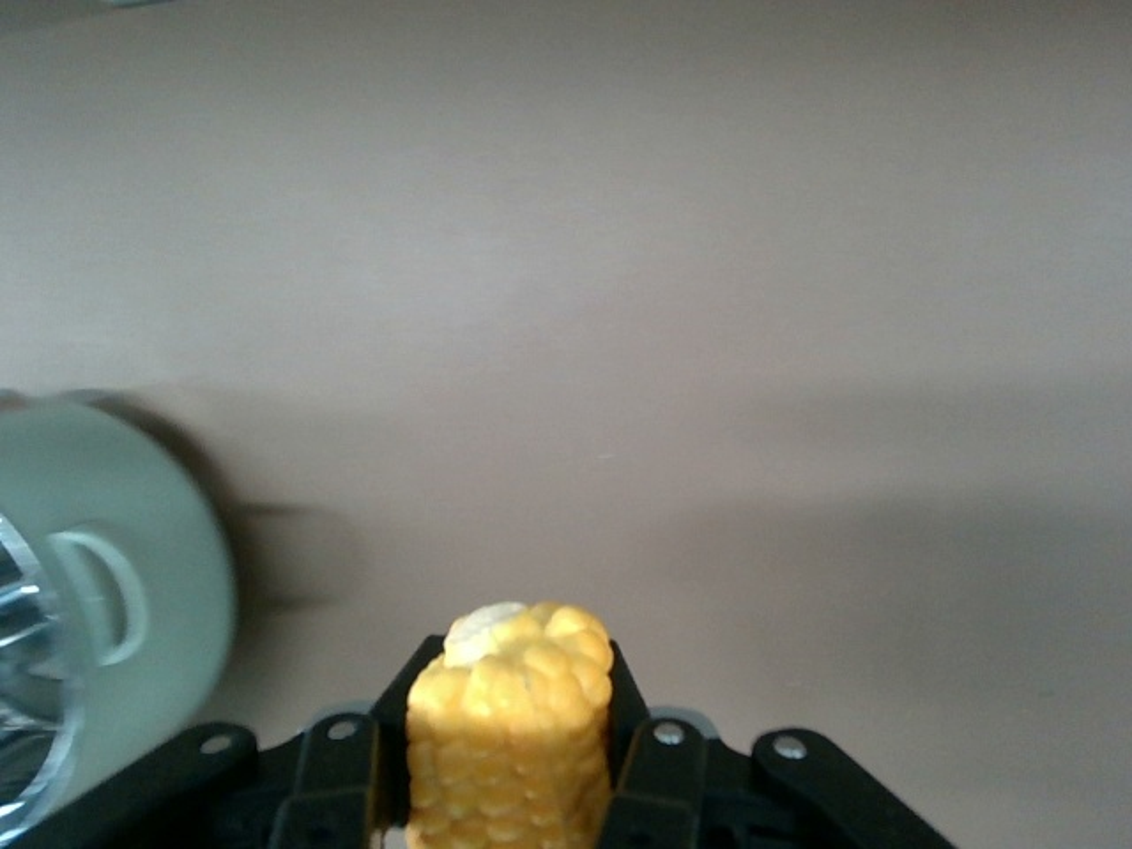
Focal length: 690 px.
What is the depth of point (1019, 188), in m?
0.339
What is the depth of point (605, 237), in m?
0.382
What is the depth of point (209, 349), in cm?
44.1
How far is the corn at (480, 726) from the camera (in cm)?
12.9
